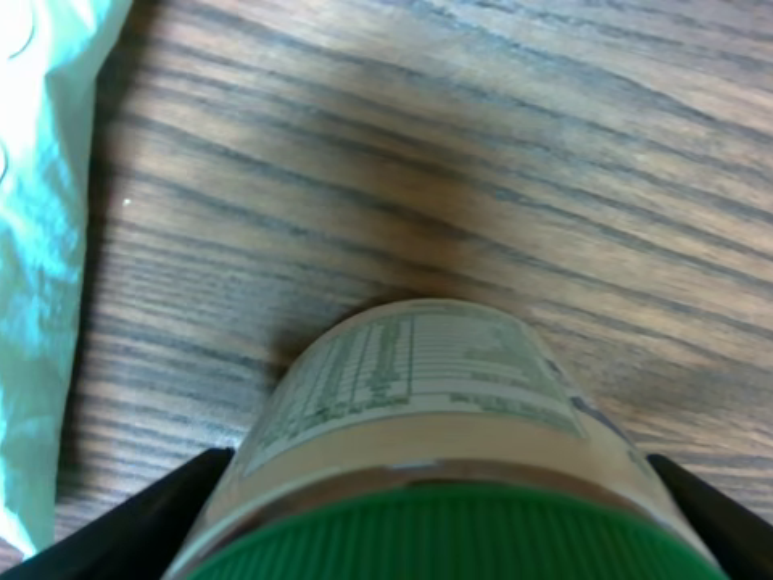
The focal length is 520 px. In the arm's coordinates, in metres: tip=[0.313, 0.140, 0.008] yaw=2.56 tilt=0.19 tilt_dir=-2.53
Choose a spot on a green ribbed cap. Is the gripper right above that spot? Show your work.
Green ribbed cap: at (500, 532)
Going straight down, the gripper lands at: (434, 432)
Offset right in the image ≈ 0.003 m
Offset up in the image ≈ 0.020 m (measured parallel to the ground, though from here the point appears below the landing spot)
Image right, in the arm's axes = (cos(yaw), sin(yaw)) = (cos(2.56), sin(2.56)) = (-0.836, 0.549)
Image up, in the arm's axes = (-sin(yaw), cos(yaw)) = (-0.549, -0.836)
Move = offset right × image right + offset up × image up = 0.003 × (-0.836, 0.549) + 0.020 × (-0.549, -0.836) = (-0.013, -0.015) m
Target = tip + move = (0.313, 0.140) + (-0.013, -0.015) = (0.300, 0.125) m
Distance to move = √((-0.013)² + (-0.015)²) = 0.01985 m
Lined up (within 0.02 m)? 0.01985 < 0.02, so yes
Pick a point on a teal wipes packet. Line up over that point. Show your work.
Teal wipes packet: at (16, 49)
Going straight down, the gripper lands at: (434, 432)
Offset right in the image ≈ -0.057 m
Offset up in the image ≈ 0.070 m
Image right, in the arm's axes = (cos(yaw), sin(yaw)) = (cos(2.56), sin(2.56)) = (-0.836, 0.549)
Image up, in the arm's axes = (-sin(yaw), cos(yaw)) = (-0.549, -0.836)
Move = offset right × image right + offset up × image up = -0.057 × (-0.836, 0.549) + 0.070 × (-0.549, -0.836) = (0.009, -0.090) m
Target = tip + move = (0.313, 0.140) + (0.009, -0.090) = (0.322, 0.050) m
Distance to move = √(0.009² + (-0.090)²) = 0.090 m
Lined up before moving (within 0.02 m)? 0.090 ≥ 0.02, so no
